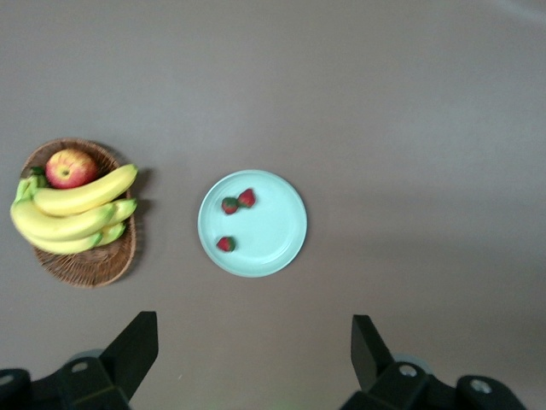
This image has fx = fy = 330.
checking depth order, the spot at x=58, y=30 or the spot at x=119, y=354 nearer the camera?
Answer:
the spot at x=119, y=354
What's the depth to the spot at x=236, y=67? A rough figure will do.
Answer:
59 centimeters
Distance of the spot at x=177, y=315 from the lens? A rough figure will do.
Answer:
67 centimeters
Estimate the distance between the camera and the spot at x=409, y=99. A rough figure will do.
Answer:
59 centimeters
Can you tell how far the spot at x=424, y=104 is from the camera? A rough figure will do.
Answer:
59 centimeters
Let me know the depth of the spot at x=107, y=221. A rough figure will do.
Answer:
56 centimeters
